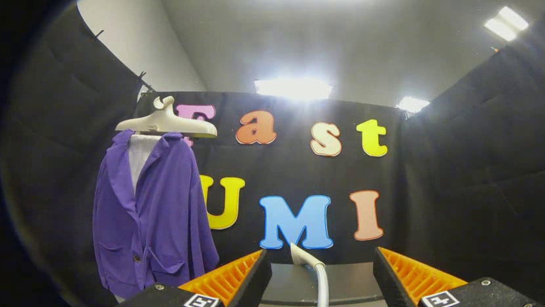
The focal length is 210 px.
nearer to lens (the surface at 329,167 / the surface at 290,260): the surface at 290,260
camera-to-surface at 252,82 distance: 3.570m
the surface at 385,61 or the surface at 307,173 in front: the surface at 307,173
the surface at 207,58 distance from lens: 2.958m
camera range to the surface at 373,171: 1.032m
